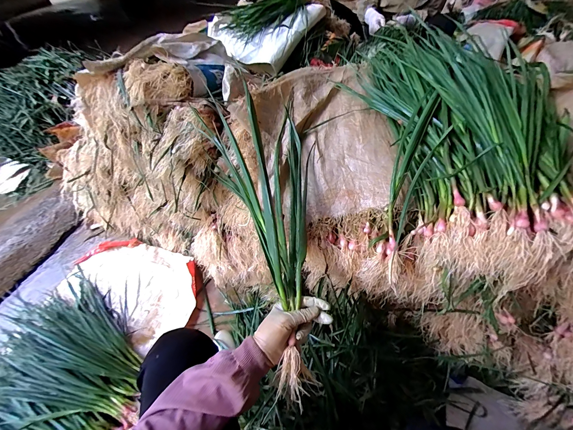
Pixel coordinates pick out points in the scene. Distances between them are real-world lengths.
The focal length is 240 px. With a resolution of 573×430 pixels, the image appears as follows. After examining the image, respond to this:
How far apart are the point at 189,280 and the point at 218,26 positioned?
3.717 feet

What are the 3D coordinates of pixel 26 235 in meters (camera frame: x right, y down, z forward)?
(-1.047, 0.084, 0.984)

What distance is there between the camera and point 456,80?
445 millimetres

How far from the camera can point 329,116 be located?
0.625m

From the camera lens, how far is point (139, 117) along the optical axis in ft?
2.043

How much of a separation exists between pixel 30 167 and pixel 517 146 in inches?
73.78

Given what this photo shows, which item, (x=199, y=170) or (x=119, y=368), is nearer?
(x=199, y=170)

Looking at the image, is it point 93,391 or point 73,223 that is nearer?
point 93,391

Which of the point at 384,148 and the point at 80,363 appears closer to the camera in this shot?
the point at 384,148

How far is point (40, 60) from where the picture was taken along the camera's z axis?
56.69 inches

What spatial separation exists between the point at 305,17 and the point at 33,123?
1474mm

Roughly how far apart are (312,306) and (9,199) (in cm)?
152.8

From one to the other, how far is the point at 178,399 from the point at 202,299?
1.849 feet

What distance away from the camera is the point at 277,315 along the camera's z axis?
0.396 m

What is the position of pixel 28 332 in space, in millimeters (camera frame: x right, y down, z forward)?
(-803, 366, 761)

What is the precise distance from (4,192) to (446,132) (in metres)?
1.793

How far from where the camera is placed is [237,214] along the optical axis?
0.667 metres

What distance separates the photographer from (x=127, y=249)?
1.005 m

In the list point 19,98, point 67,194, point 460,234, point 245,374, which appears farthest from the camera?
point 19,98

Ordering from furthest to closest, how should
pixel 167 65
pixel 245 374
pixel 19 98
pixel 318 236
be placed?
pixel 19 98 → pixel 167 65 → pixel 318 236 → pixel 245 374

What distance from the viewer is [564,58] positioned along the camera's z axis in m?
0.813

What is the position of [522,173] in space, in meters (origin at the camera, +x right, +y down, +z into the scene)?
(0.370, -0.065, 0.384)

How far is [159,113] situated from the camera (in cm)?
61.8
